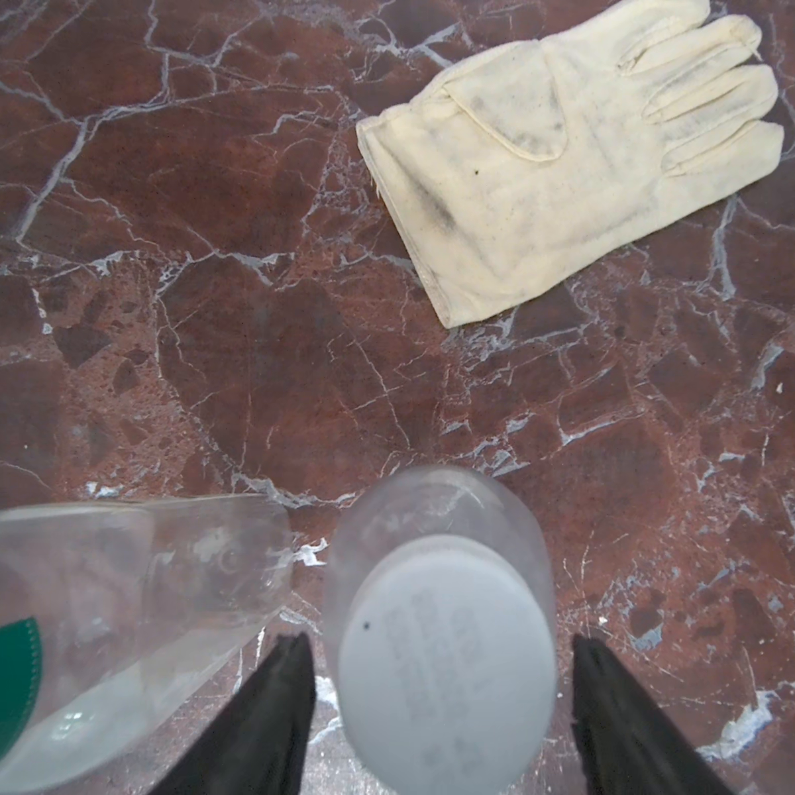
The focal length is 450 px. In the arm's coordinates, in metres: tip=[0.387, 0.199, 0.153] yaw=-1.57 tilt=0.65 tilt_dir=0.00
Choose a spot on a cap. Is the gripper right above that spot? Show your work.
Cap: at (446, 688)
Where the gripper would land: (440, 656)
Error right in the image ≈ 0.001 m
Error up in the image ≈ 0.001 m
Image right, in the arm's axes = (cos(yaw), sin(yaw)) = (cos(-1.57), sin(-1.57)) = (0.001, -1.000)
Image up, in the arm's axes = (-sin(yaw), cos(yaw)) = (1.000, 0.001)
Move = error right × image right + error up × image up = 0.001 × (0.001, -1.000) + 0.001 × (1.000, 0.001) = (0.001, -0.001) m
Goal = tip + move = (0.387, 0.199) + (0.001, -0.001) = (0.388, 0.198) m
Length of the move = √(0.001² + (-0.001)²) = 0.001 m
Lined up (within 0.02 m)? 0.001 < 0.02, so yes
